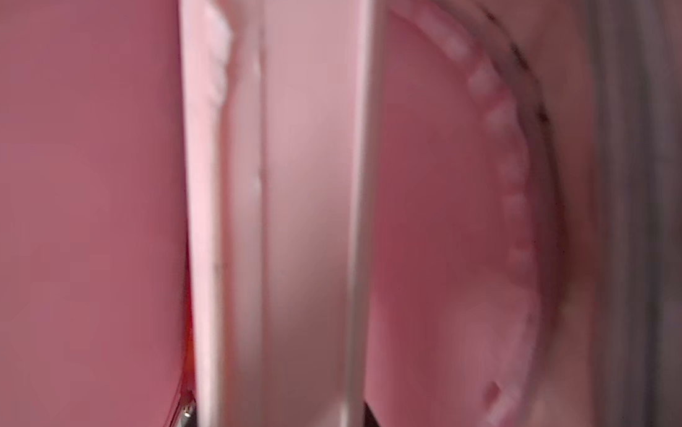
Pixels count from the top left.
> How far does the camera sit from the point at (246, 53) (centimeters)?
approx. 4.6 centimeters
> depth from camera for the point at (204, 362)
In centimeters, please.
approx. 5.6 centimeters
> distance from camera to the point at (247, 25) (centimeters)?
approx. 4.6 centimeters
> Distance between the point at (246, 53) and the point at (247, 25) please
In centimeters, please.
approx. 0.3 centimeters
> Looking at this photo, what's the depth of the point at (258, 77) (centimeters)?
approx. 4.7 centimeters
